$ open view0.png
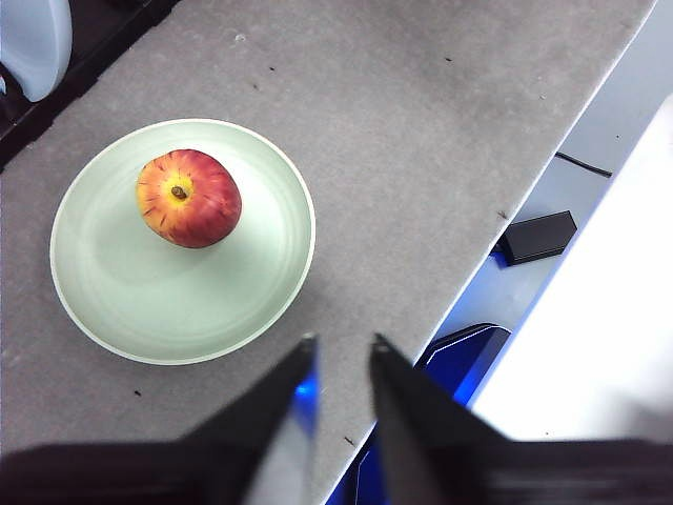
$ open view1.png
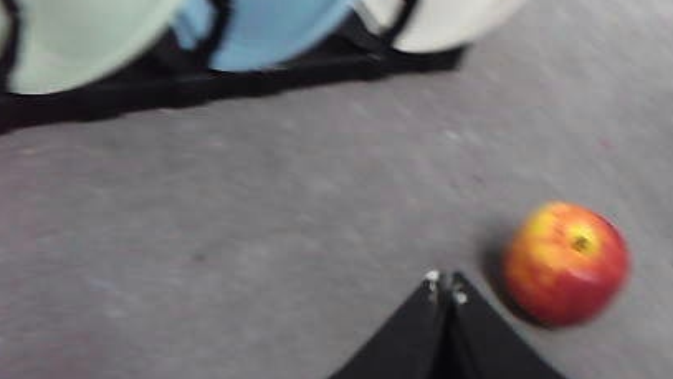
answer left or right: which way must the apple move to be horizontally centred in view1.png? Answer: left
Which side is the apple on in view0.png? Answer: left
